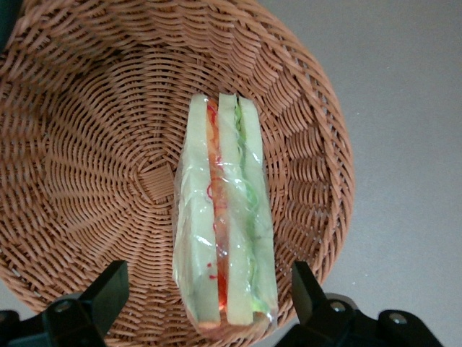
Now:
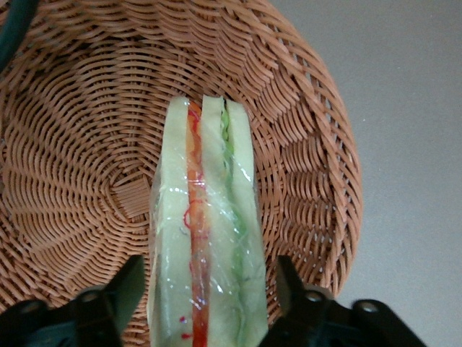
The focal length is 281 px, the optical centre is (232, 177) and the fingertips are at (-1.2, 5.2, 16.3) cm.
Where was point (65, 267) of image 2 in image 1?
[97, 245]
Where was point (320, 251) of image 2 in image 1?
[319, 225]
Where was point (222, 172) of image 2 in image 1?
[237, 155]
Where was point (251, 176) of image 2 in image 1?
[260, 159]
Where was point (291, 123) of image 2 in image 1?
[293, 116]
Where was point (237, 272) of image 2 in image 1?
[251, 233]
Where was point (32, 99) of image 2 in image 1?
[72, 98]
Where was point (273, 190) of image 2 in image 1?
[279, 175]
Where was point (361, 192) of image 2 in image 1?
[353, 174]
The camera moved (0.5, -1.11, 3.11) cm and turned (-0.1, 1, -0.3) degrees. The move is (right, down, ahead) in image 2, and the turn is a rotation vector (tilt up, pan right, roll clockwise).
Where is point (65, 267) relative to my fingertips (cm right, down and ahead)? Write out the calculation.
Same point in image 1: (97, 245)
Lens distortion: small
Without the rotation = (97, 245) rotated by (0.1, -1, 0.3) degrees = (91, 244)
Parallax in x = 91 - 65 = 26 px
Pixels from centre = 91 - 232 = -141 px
Depth = (focal length · move right - pixels from centre · move ahead) / parallax = (281 · 0.5 - (-141) · 3.11) / 26 = (140.5 - (-438.51)) / 26 = 579.01 / 26 = 22.3 cm
Right of the camera ≈ -13.4 cm
Down from the camera ≈ 7.3 cm
Offset = (right, down, depth) - fingertips = (-13.4, 7.3, 22.3) - (-1.2, 5.2, 16.3) = (-12.2, 2.1, 6.0) cm
Would closing now pinch that exact spot? no
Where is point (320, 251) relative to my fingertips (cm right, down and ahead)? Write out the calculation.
Same point in image 1: (319, 225)
Lens distortion: small
Without the rotation = (319, 225) rotated by (0.1, -1, 0.3) degrees = (313, 225)
Parallax in y = 225 - 251 = -26 px
Pixels from centre = 225 - 177 = 48 px
Depth = (focal length · move down - pixels from centre · move ahead) / parallax = (281 · (-1.11) - 48 · 3.11) / (-26) = (-311.91 - 149.28) / (-26) = -461.19 / (-26) = 17.7 cm
Right of the camera = (x - centre x) · depth / focal length = (320 - 232) · 17.7 / 281 = 5.5 cm
Down from the camera = (y - centre y) · depth / focal length = (251 - 177) · 17.7 / 281 = 4.7 cm
Offset = (right, down, depth) - fingertips = (5.5, 4.7, 17.7) - (-1.2, 5.2, 16.3) = (6.7, -0.5, 1.4) cm
Would closing now pinch that exact spot? no
